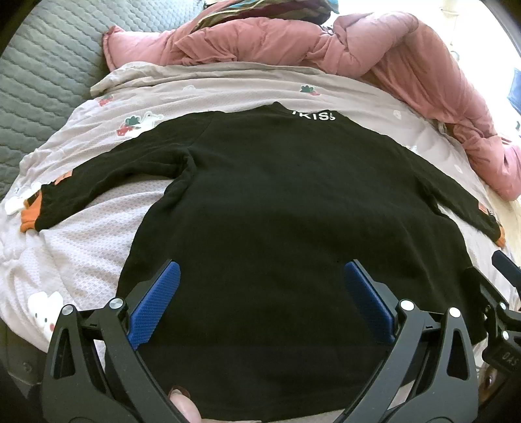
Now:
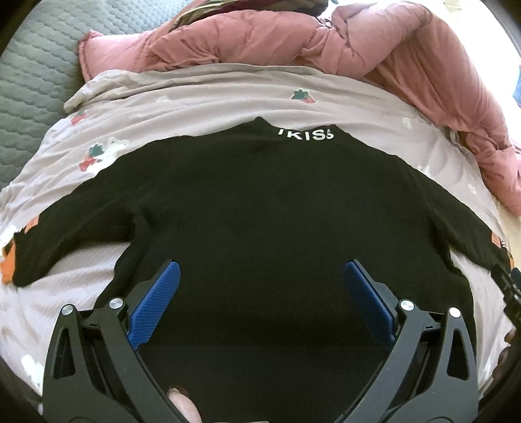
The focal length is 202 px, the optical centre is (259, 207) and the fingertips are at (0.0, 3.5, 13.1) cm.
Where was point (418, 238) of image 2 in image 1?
[407, 190]
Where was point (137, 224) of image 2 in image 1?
[187, 161]
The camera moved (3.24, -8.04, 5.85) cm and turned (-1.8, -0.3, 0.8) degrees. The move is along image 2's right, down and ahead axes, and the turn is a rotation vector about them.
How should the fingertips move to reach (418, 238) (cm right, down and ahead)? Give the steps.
Same point in image 1: (407, 190)
Lens distortion: too large to triangulate
Estimated depth ≈ 19.6 cm
Right of the camera ≈ 20.3 cm
Down from the camera ≈ 4.0 cm
From the fingertips = (right, down, depth) - fingertips = (20.3, 4.0, 19.6) - (0.0, 3.5, 13.1) = (20.3, 0.5, 6.5) cm
Between the fingers? no
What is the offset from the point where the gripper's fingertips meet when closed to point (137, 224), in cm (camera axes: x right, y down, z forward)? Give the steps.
Same point in image 1: (187, 161)
Lens distortion: too large to triangulate
Estimated depth ≈ 17.2 cm
Right of the camera ≈ -12.0 cm
Down from the camera ≈ 1.6 cm
From the fingertips = (right, down, depth) - fingertips = (-12.0, 1.6, 17.2) - (0.0, 3.5, 13.1) = (-12.0, -1.9, 4.1) cm
Between the fingers? no
